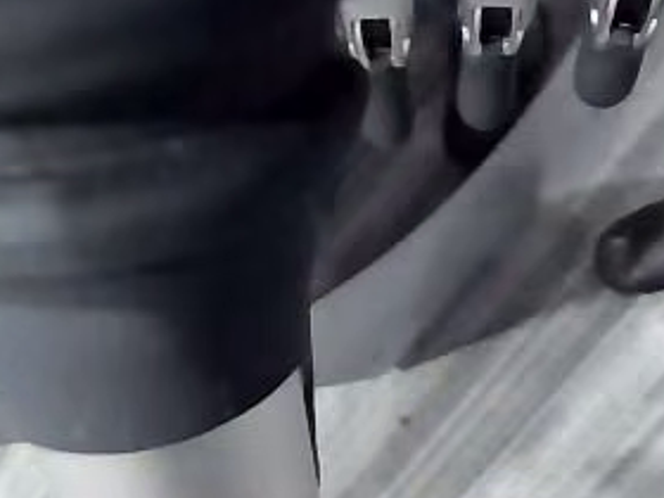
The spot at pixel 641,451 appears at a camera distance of 547 mm.
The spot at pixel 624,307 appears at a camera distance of 556 mm.
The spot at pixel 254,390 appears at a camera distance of 66 mm.
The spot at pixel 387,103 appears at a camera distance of 179 mm.
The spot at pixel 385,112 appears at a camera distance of 182 mm.
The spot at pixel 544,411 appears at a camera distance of 592 mm.
